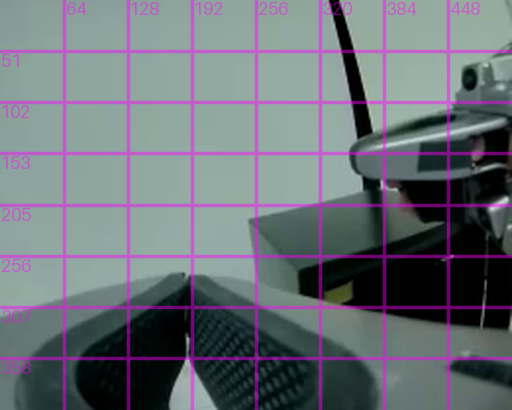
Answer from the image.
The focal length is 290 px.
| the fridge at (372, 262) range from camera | 48.4cm. |
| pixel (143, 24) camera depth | 99.1cm. |
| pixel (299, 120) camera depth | 128.0cm. |
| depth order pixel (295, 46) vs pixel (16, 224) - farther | Pixel (295, 46). |
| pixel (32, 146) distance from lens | 92.6cm. |
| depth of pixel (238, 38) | 113.3cm. |
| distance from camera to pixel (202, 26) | 107.4cm. |
